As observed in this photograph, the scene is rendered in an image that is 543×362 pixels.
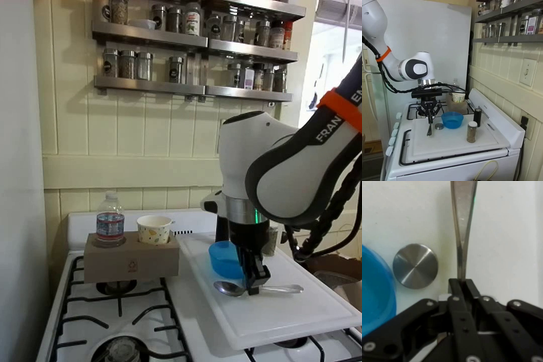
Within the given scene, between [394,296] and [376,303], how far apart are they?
2.3cm

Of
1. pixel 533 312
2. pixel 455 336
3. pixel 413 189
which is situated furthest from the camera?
pixel 413 189

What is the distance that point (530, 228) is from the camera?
0.190 metres

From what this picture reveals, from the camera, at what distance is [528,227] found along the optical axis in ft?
0.621

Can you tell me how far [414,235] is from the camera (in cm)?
18.4

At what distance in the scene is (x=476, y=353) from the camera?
74 mm

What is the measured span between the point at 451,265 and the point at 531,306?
0.285 feet

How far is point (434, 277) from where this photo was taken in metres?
0.180

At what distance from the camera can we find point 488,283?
195 millimetres

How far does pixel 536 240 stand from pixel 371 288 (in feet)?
0.567

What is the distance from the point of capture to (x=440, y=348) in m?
0.086

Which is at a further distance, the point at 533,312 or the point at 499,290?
the point at 499,290

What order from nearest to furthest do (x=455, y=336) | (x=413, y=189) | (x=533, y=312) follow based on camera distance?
1. (x=455, y=336)
2. (x=533, y=312)
3. (x=413, y=189)

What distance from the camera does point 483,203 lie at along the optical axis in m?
0.183

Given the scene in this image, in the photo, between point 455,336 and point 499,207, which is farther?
point 499,207

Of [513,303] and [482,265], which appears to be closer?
[513,303]

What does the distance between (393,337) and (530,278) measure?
0.509 feet

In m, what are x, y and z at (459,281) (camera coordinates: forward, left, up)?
(0.166, -0.006, -0.009)

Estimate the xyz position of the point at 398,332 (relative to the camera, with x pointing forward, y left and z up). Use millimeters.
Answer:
(90, 27, -31)

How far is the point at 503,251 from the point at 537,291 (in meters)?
0.054

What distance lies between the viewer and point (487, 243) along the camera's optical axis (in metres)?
0.189

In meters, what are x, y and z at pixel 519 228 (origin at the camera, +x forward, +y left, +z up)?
(0.189, -0.063, 0.042)

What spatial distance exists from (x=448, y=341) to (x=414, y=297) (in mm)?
110
